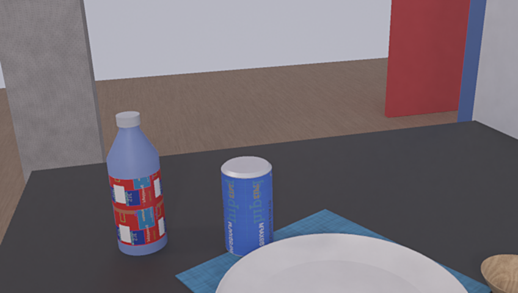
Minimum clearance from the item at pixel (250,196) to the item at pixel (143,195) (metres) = 0.086
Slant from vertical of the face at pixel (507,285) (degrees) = 90
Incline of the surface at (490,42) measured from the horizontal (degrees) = 90
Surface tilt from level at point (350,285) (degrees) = 0
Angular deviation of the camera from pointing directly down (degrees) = 70
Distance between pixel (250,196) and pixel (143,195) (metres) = 0.142
